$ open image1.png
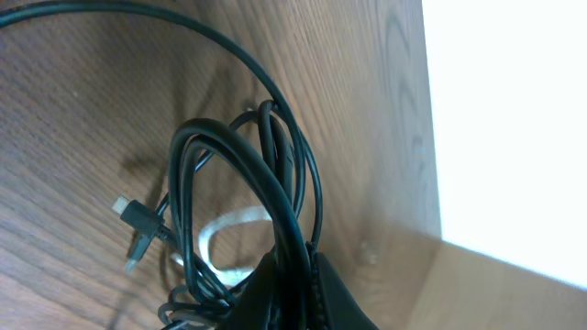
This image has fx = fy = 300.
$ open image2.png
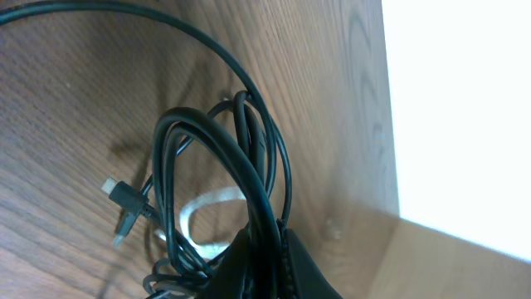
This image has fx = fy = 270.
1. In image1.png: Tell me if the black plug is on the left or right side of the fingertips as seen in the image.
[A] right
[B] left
[B]
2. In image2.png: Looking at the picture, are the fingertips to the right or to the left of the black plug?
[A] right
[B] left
[A]
